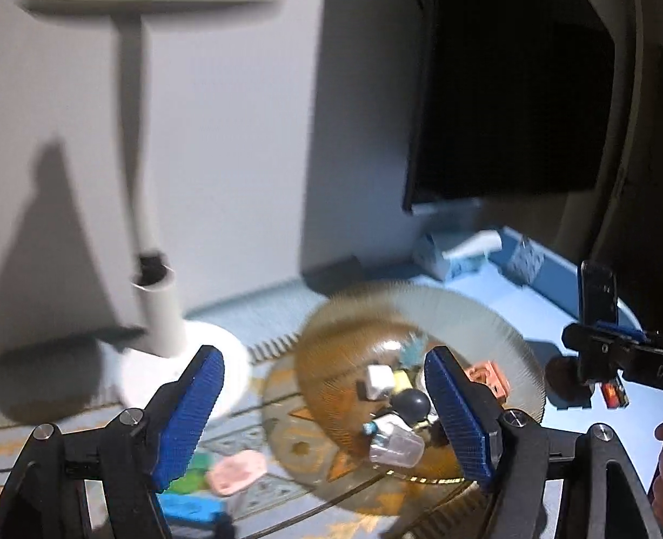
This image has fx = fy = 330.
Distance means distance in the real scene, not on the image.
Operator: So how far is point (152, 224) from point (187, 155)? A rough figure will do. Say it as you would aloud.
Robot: ten centimetres
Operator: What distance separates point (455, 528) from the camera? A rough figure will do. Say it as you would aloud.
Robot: twenty-one centimetres
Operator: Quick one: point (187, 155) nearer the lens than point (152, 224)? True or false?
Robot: false
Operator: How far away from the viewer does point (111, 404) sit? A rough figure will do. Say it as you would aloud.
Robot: twenty-nine centimetres
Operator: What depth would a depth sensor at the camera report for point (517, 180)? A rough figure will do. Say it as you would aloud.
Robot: fifty-one centimetres
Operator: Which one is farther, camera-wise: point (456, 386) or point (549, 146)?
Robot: point (549, 146)
